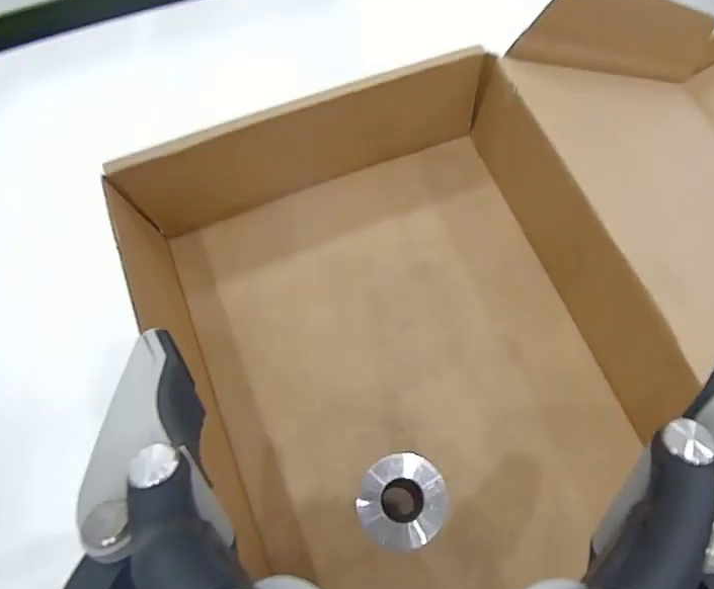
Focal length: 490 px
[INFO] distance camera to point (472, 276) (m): 0.28
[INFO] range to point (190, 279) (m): 0.30
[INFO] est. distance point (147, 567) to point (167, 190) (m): 0.23
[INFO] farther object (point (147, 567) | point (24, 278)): point (24, 278)
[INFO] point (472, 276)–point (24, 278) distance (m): 0.26
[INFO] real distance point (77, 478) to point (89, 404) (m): 0.04
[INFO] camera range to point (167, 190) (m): 0.27
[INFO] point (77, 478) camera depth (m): 0.27
